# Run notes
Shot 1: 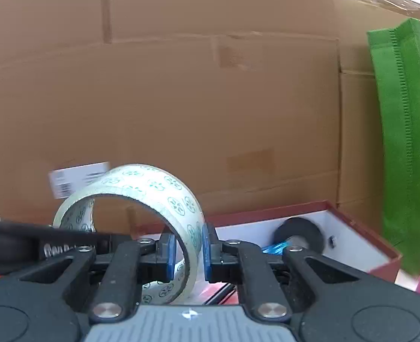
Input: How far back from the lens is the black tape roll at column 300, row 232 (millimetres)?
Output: about 348mm
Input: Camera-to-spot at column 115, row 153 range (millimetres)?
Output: about 317mm
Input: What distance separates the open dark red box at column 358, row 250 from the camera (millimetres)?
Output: about 301mm
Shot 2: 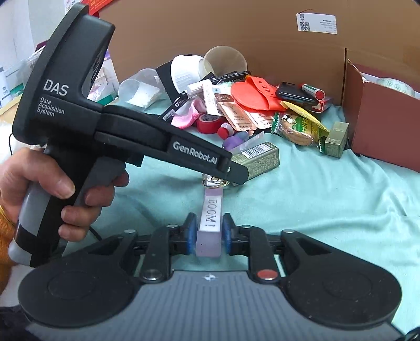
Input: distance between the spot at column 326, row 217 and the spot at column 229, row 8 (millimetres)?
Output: about 411mm
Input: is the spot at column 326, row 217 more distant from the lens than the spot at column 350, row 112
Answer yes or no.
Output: no
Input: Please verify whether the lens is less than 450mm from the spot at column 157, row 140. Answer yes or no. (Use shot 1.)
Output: yes
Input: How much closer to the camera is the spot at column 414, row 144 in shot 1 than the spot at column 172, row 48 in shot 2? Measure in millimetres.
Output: 112mm
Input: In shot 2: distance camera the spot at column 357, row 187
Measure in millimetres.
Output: about 175mm
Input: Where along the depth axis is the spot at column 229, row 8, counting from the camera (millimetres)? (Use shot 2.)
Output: about 295mm
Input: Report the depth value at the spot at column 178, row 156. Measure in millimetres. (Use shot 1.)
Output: about 335mm
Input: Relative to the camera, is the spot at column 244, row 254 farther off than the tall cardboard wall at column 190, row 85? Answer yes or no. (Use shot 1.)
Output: no
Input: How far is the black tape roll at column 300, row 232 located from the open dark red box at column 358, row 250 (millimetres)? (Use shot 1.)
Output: about 83mm
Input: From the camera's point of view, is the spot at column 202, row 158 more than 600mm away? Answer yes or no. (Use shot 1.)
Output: no
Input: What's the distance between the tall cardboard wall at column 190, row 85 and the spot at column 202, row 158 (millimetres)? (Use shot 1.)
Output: about 89mm
